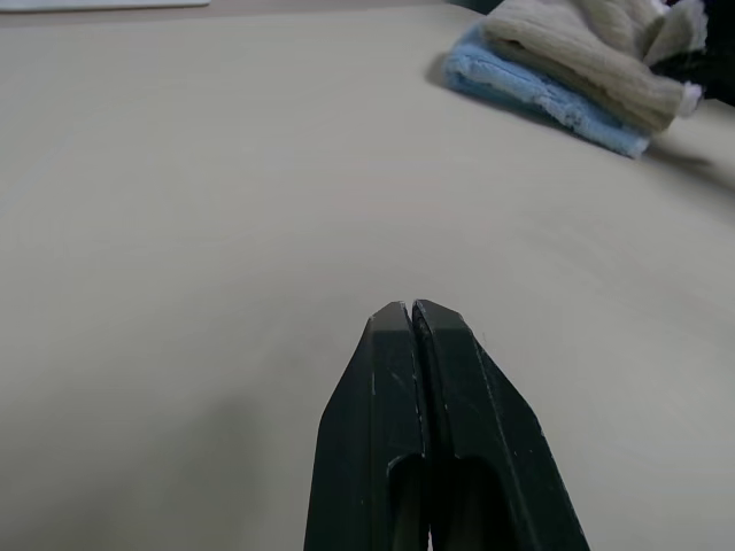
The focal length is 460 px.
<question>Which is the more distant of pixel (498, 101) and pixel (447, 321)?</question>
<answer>pixel (498, 101)</answer>
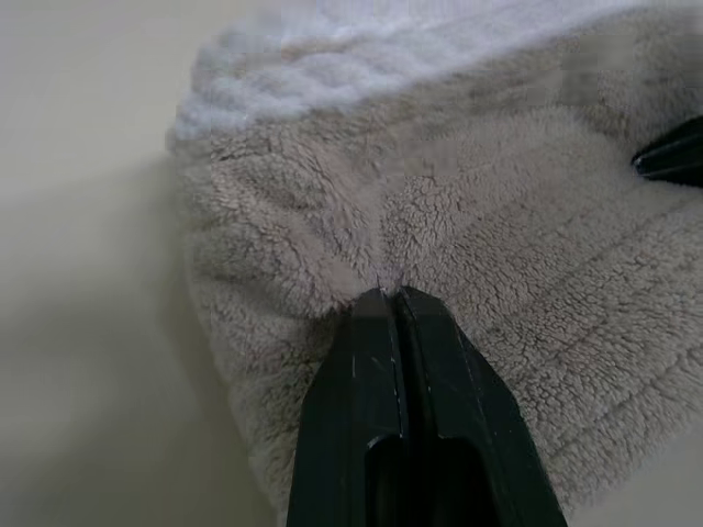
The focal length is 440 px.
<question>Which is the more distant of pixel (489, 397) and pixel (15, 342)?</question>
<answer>pixel (15, 342)</answer>
